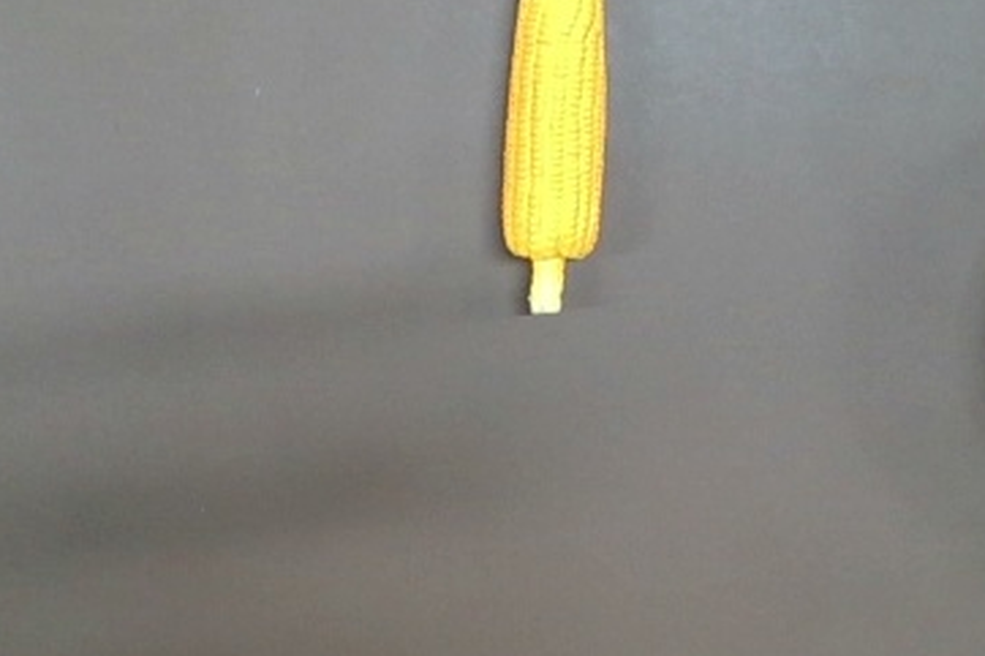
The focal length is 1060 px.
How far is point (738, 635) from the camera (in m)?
0.620
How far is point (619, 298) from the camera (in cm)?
58.2
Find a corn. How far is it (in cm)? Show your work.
Location: (553, 134)
Edges: (510, 99), (605, 105)
Span in pixels = sqrt((605 - 510)^2 + (105 - 99)^2) = 95 px
Actual span: about 4.8 cm
Depth = focal length * actual span / span in pixels = 1060 * 4.8 / 95 = 53.6 cm
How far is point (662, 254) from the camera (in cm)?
57.6
